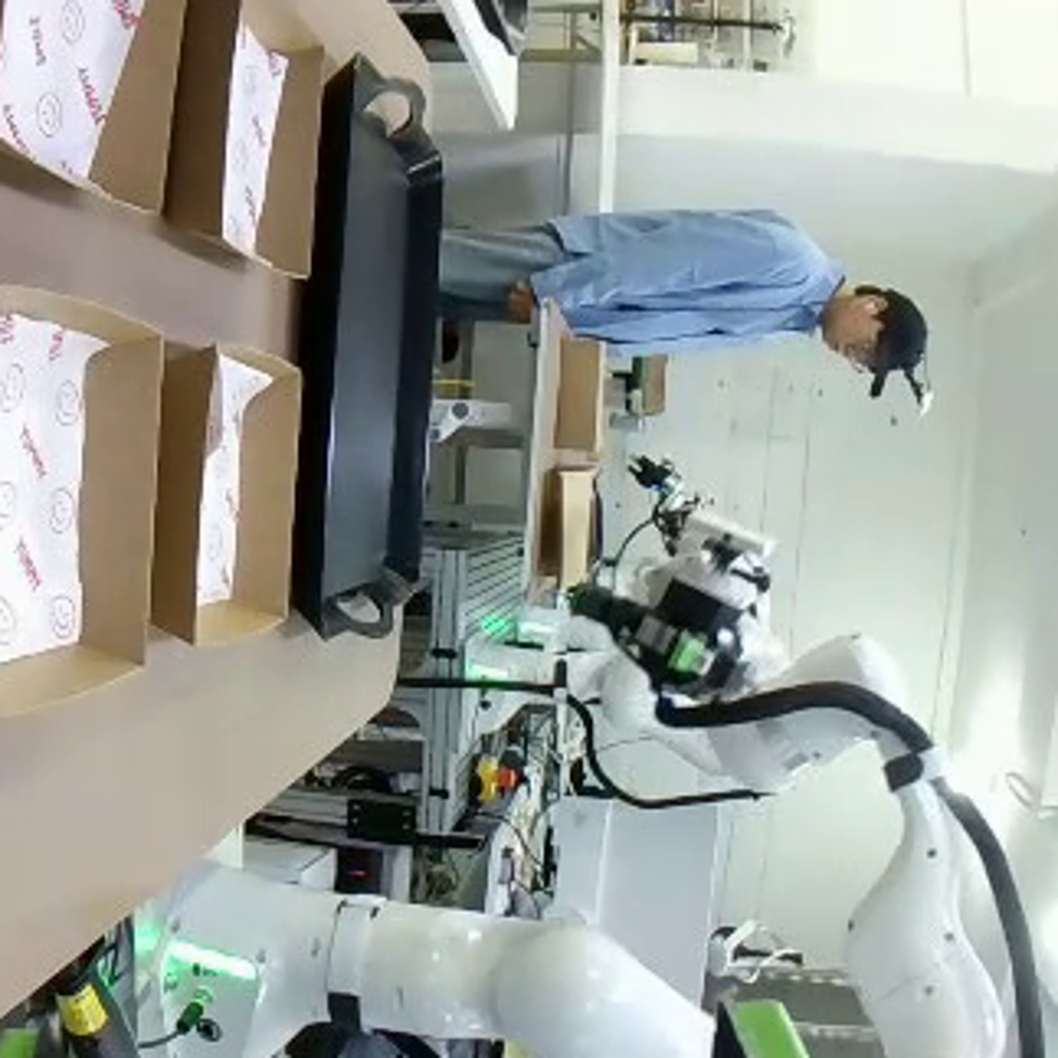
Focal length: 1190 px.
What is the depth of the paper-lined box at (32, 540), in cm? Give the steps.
Real size ≈ 15.7 cm
Opposite edges: (23, 711), (47, 293)
Size in the image = √((47 − 23)² + (711 − 293)²) = 419 px
Distance = focal length × real size / size in the image = 1190 × 15.7 / 419 = 44.6 cm
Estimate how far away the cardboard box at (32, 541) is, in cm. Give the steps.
Real size ≈ 15.7 cm
Opposite edges: (23, 711), (47, 293)
Size in the image = √((47 − 23)² + (711 − 293)²) = 419 px
Distance = focal length × real size / size in the image = 1190 × 15.7 / 419 = 44.6 cm
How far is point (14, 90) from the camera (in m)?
0.38
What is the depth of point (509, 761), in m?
2.96
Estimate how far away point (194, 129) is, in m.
0.51
